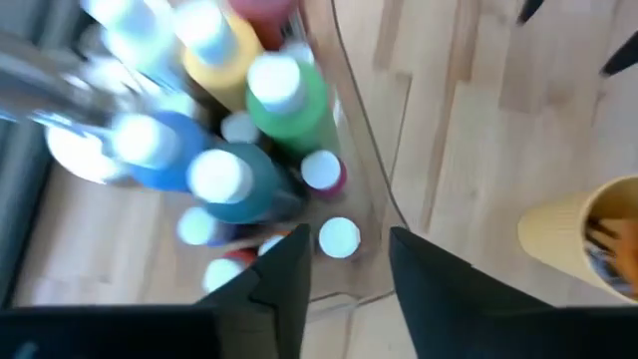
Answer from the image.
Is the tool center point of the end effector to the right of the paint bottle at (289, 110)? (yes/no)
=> yes
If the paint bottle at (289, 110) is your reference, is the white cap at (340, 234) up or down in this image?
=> down
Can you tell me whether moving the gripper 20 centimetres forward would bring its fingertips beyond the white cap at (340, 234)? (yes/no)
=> yes
